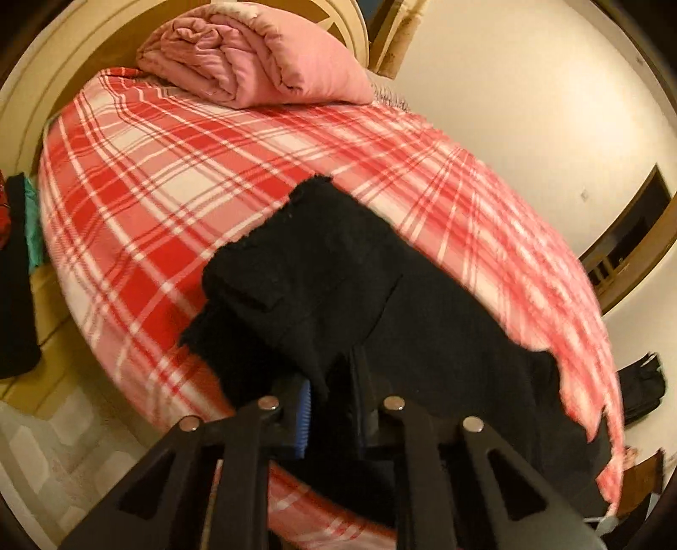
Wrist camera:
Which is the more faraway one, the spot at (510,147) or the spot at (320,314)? The spot at (510,147)
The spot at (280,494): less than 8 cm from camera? No
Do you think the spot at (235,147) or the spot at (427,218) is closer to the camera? The spot at (235,147)
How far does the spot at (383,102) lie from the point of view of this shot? 88.3 cm
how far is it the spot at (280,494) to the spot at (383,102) 122.3 cm
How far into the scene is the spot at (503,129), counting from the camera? 129.3 cm
